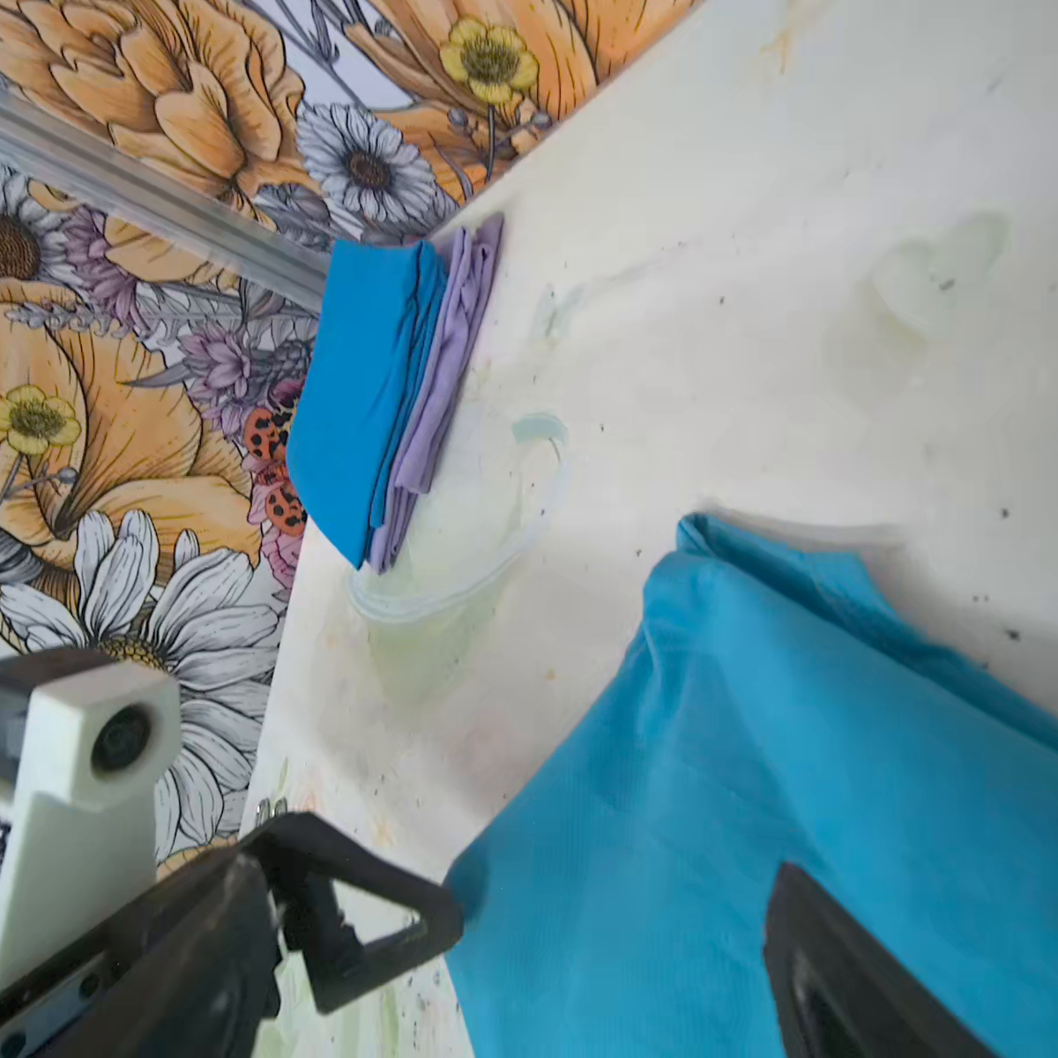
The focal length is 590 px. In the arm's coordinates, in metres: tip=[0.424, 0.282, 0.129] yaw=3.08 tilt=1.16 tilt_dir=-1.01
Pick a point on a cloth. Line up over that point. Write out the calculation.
Cloth: pixel (383, 295)
Going straight down, the gripper lands at: (861, 857)
Error right in the image ≈ -0.233 m
Error up in the image ≈ 0.328 m
Image right, in the arm's axes = (cos(yaw), sin(yaw)) = (cos(3.08), sin(3.08)) = (-0.998, 0.062)
Image up, in the arm's axes = (-sin(yaw), cos(yaw)) = (-0.062, -0.998)
Move = error right · image right + error up · image up = -0.233 · (-0.998, 0.062) + 0.328 · (-0.062, -0.998) = (0.212, -0.342) m
New position = tip + move = (0.424, 0.282) + (0.212, -0.342) = (0.636, -0.060) m
Distance to move = √(0.212² + (-0.342)²) = 0.402 m
Already lined up (within 0.02 m)? 0.402 ≥ 0.02, so no
